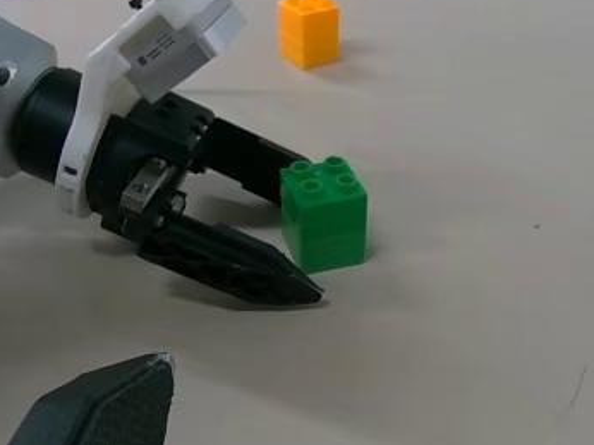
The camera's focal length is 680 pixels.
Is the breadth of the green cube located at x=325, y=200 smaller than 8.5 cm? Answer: yes
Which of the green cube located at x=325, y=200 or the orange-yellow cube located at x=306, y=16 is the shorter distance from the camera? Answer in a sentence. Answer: Of the green cube located at x=325, y=200 and the orange-yellow cube located at x=306, y=16, the camera is closer to the green cube.
